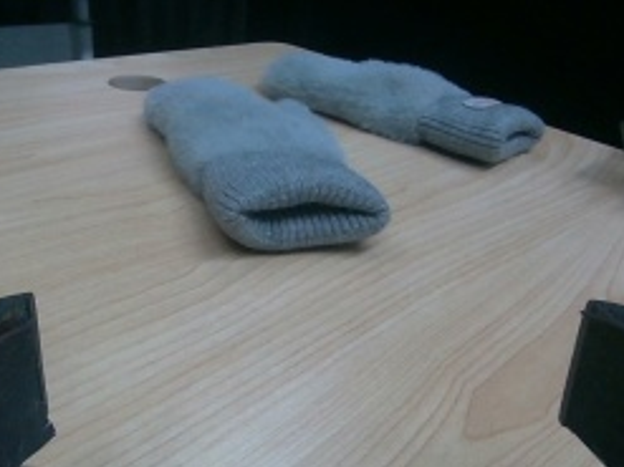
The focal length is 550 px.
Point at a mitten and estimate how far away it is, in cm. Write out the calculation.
Location: (395, 99)
Edge pixels: (277, 60), (531, 145)
Size in pixels = sqrt((531 - 277)^2 + (145 - 60)^2) = 268 px
True size ≈ 21.0 cm
Depth = focal length * true size / size in pixels = 550 * 21.0 / 268 = 43.1 cm
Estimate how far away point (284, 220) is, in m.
0.25
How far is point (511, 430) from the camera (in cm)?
18.3
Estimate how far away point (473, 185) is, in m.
0.35
